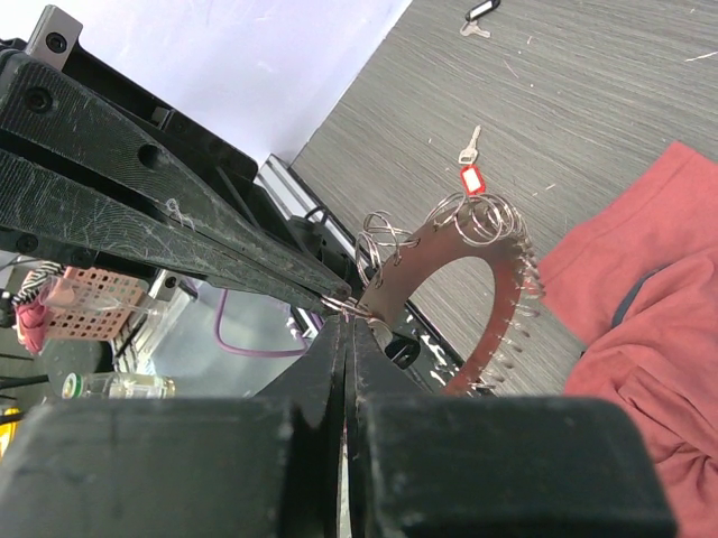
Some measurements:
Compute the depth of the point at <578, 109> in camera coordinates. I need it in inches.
~18.7 inches
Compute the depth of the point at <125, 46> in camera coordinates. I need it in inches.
~23.3 inches
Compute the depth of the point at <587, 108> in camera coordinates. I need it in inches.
~18.5 inches
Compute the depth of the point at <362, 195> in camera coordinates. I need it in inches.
~25.3 inches
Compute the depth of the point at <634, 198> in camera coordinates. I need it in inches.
~16.3 inches
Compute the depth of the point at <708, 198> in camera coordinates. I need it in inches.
~14.8 inches
